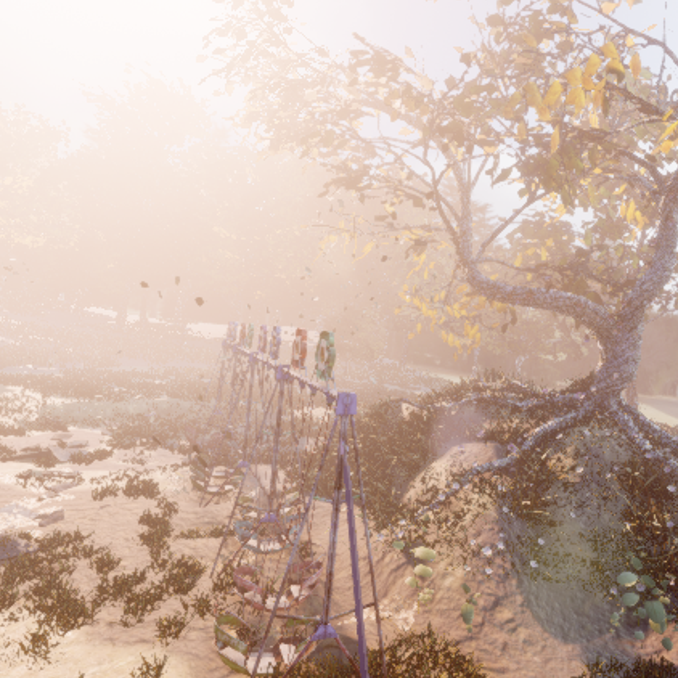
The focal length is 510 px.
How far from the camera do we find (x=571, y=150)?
1855cm

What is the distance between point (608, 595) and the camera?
14542 millimetres

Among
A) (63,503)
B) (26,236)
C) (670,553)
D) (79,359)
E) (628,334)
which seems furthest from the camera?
(26,236)

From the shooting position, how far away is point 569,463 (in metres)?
18.9

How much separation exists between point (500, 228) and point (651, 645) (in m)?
19.3

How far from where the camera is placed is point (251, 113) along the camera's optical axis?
3392cm

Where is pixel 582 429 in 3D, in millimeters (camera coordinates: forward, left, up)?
(20283, -10090, -3718)

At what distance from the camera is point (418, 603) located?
1433 centimetres

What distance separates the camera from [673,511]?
52.9 ft

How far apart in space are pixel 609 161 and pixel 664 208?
12.5ft

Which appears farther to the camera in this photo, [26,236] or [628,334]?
[26,236]

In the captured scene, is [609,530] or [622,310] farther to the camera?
[622,310]

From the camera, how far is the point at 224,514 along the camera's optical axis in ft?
67.9

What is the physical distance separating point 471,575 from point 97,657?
978cm

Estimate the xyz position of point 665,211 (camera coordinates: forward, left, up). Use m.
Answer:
(21.30, -14.52, 5.67)

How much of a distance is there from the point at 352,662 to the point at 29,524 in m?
13.3

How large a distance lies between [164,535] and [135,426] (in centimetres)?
1781

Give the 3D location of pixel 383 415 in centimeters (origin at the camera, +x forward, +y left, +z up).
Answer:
(2447, -224, -361)

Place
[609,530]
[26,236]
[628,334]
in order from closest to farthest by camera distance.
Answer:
[609,530] < [628,334] < [26,236]

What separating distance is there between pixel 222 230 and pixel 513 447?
6488 cm

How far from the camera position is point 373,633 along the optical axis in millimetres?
13074

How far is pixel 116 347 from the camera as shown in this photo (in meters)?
69.0

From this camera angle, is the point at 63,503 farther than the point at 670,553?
Yes
